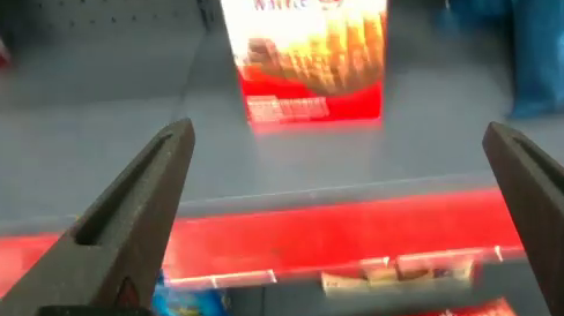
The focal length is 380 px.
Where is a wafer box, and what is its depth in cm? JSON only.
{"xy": [299, 29], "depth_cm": 23.2}
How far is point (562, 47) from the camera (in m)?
0.223
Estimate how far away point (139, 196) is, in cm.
8.7
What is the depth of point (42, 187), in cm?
24.9
